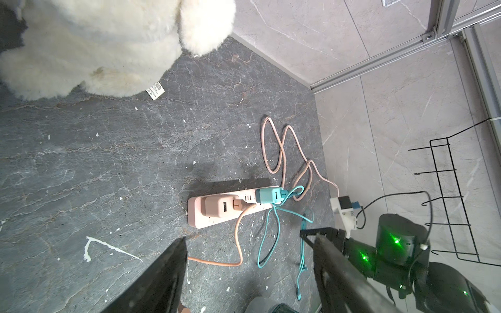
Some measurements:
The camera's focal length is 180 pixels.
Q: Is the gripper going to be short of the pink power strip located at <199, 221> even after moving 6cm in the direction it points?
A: Yep
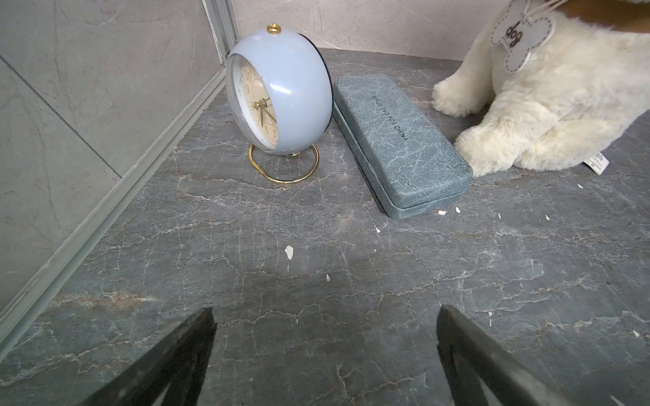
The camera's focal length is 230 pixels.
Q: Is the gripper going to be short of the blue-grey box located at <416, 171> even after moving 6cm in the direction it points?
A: Yep
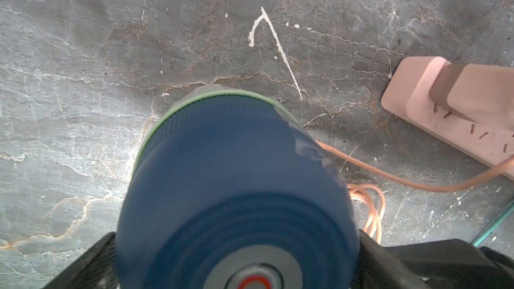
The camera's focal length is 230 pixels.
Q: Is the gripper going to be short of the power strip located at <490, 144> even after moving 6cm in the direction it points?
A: Yep
